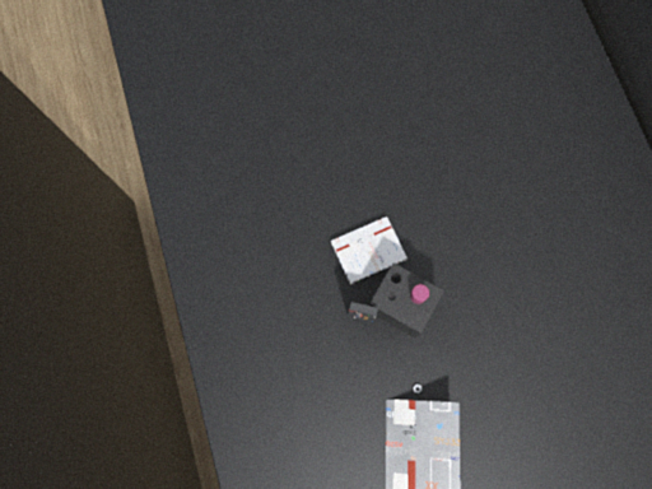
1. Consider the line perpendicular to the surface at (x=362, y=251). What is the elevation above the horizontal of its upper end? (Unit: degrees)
90°
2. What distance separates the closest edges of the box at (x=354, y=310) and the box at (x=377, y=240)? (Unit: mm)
35 mm
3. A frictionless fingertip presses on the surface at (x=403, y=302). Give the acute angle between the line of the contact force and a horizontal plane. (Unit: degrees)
89°
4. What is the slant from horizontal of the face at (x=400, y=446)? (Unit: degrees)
33°
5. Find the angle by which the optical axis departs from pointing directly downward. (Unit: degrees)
14°
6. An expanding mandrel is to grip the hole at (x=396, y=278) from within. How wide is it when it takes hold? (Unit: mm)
15 mm
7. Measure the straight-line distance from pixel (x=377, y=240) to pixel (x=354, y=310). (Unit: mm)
130 mm
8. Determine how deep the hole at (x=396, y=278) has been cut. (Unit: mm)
14 mm
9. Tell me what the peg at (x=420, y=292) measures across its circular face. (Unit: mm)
21 mm
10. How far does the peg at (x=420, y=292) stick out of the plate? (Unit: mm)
24 mm
